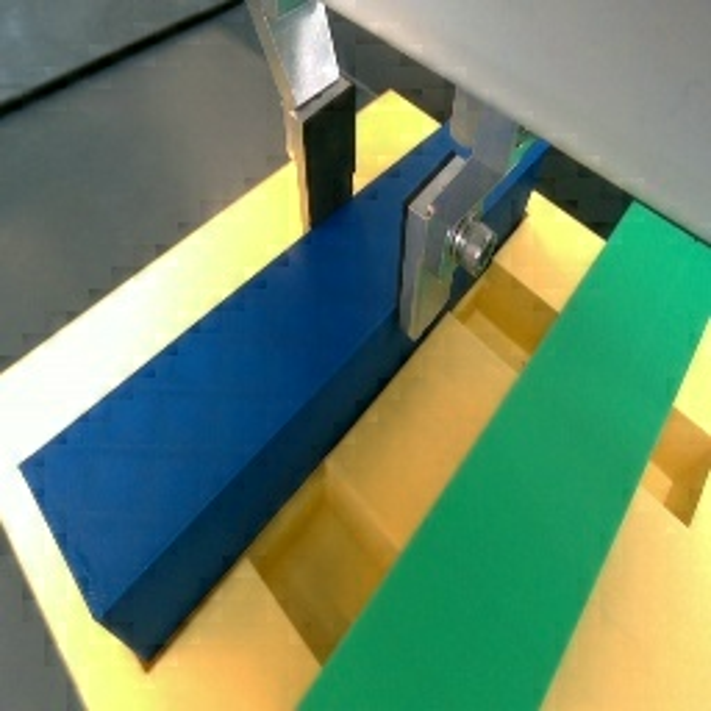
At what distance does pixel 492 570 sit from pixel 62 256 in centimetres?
26.3

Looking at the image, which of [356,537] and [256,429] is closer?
[256,429]

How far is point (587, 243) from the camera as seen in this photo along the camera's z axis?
19.8cm

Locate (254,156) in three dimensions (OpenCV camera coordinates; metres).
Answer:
(-0.065, -0.104, 0.302)

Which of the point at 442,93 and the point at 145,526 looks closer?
the point at 145,526

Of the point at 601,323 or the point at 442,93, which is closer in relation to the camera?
the point at 601,323

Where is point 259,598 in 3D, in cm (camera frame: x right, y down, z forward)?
(-2.5, 5.2, 12.4)

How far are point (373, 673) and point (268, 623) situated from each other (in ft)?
0.133

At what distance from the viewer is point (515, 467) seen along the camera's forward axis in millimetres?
115

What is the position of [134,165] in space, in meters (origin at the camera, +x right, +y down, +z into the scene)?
(-0.144, -0.097, 0.292)

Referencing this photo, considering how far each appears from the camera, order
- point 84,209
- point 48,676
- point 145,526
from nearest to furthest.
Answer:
point 145,526 < point 48,676 < point 84,209

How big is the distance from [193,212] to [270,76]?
0.436 ft

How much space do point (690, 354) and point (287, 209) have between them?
15.6 cm

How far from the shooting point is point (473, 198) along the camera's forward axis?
4.86 inches

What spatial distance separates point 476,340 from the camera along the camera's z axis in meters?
0.169

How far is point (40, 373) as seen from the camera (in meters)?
0.152

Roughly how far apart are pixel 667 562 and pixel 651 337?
0.173 feet

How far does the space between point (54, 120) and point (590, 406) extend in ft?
1.195

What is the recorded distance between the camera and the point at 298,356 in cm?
13.5

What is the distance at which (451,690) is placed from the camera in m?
0.091

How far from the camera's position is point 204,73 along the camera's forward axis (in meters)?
0.347

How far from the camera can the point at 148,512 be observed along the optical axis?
0.110m

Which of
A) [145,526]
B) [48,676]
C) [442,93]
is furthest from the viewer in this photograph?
[442,93]
